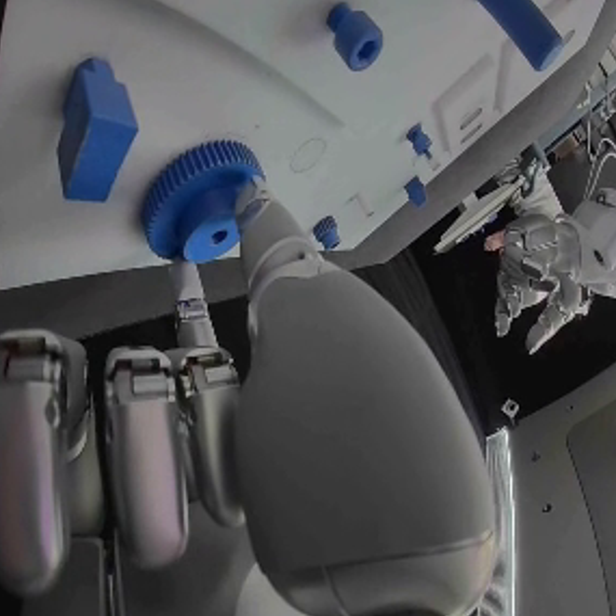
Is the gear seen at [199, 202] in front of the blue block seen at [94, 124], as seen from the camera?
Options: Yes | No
No
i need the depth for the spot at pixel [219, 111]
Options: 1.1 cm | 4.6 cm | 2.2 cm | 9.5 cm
9.5 cm
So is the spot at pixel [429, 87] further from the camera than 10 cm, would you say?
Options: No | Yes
Yes
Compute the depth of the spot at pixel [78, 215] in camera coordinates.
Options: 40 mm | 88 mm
88 mm
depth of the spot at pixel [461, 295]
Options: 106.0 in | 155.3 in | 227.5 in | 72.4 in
106.0 in
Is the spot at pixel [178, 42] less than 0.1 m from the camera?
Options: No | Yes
Yes
